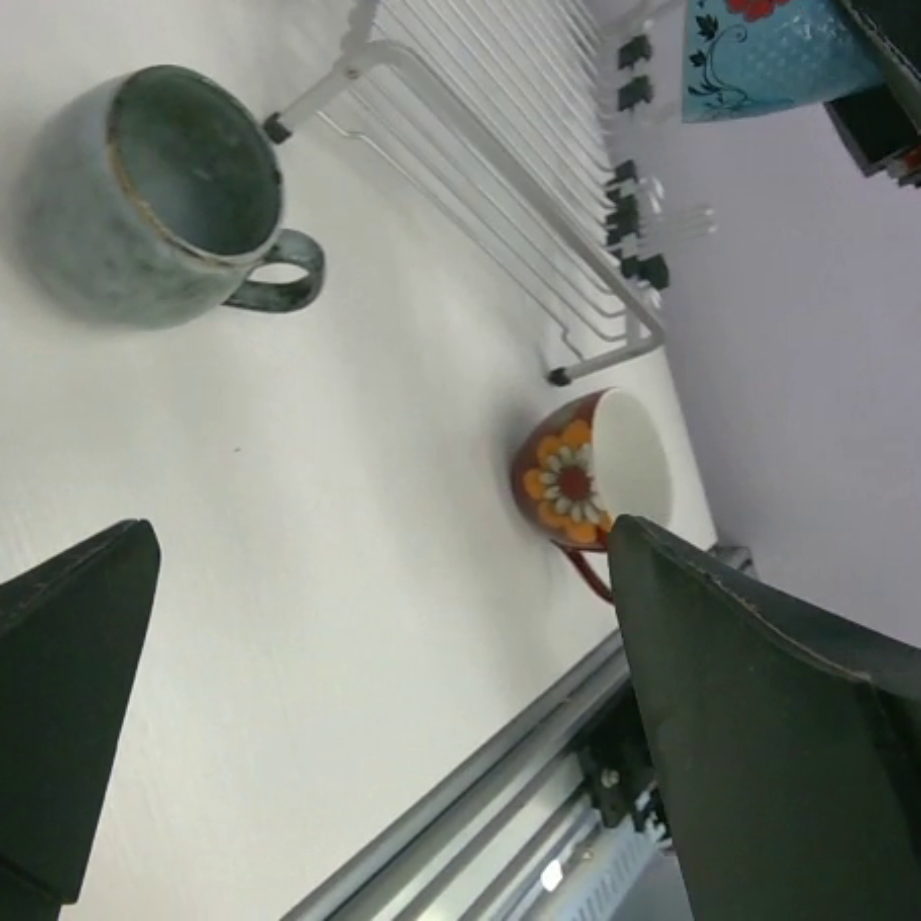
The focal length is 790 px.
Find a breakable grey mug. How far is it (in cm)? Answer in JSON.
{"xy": [183, 181], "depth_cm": 34.1}
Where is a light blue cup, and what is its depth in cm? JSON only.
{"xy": [772, 45], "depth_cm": 33.9}
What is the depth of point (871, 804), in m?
0.068
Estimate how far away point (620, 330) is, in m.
0.729
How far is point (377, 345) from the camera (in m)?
0.482
